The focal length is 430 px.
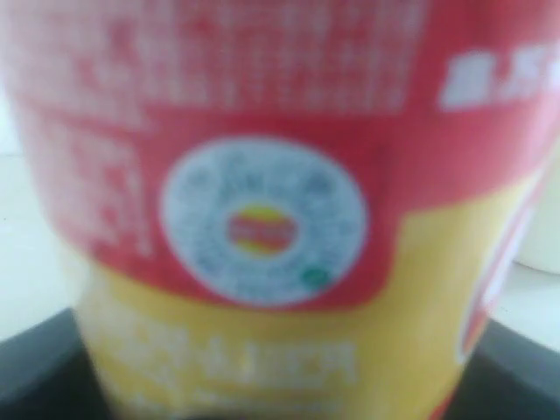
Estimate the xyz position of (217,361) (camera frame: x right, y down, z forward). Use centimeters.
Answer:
(-0.8, 2.4, 6.0)

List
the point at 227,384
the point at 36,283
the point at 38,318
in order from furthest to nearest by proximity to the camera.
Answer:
the point at 36,283 → the point at 38,318 → the point at 227,384

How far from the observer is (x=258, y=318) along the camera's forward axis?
58 mm

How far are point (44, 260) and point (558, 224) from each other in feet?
1.017

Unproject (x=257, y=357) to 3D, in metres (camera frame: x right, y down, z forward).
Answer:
(-0.003, 0.023, 0.059)

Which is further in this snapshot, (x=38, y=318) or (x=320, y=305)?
(x=38, y=318)

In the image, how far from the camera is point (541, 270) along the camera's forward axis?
0.255 meters

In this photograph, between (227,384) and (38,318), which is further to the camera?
(38,318)

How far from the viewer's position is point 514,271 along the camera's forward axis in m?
0.255

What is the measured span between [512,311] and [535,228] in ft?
0.156

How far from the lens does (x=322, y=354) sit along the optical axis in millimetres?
59

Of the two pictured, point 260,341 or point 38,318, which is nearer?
point 260,341

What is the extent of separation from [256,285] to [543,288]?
9.59 inches

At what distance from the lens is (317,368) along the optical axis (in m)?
0.059

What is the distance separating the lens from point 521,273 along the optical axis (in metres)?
0.253

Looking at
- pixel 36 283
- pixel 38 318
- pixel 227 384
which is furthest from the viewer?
pixel 36 283

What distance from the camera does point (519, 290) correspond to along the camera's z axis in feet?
0.797

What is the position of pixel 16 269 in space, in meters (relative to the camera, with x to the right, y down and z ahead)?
(-0.169, 0.051, 0.281)

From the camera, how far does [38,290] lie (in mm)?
265

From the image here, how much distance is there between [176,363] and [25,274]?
0.860 feet

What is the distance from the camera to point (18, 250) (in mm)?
297
